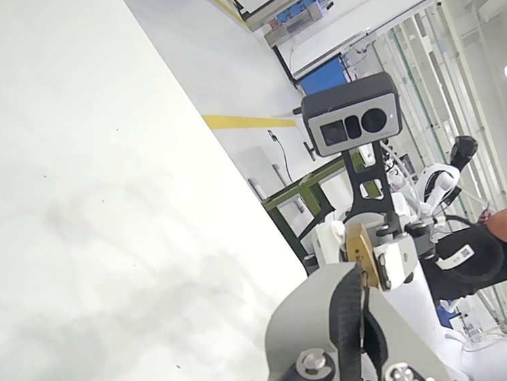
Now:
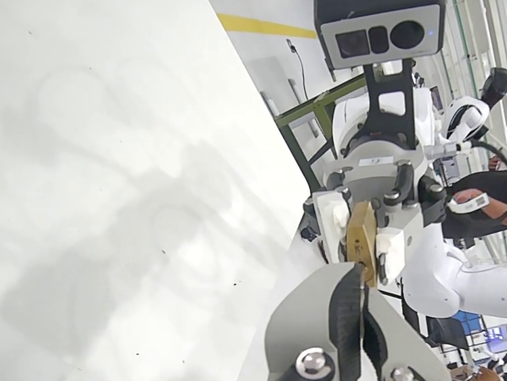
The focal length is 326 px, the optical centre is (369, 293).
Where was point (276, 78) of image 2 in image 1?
[261, 166]
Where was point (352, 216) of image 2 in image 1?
moved
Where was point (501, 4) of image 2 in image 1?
[454, 79]
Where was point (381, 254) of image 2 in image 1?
moved
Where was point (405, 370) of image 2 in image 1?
on the gripper
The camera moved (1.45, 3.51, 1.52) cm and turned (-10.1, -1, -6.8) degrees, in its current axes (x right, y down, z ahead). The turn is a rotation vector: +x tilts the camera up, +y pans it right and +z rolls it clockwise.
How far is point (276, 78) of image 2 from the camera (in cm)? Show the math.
Same point in image 1: (261, 166)
Lens distortion: too large to triangulate
Depth by eye ≈ 249.7 cm
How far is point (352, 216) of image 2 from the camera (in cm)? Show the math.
Same point in image 1: it moved, so can't triangulate
Depth by eye ≈ 15.6 cm
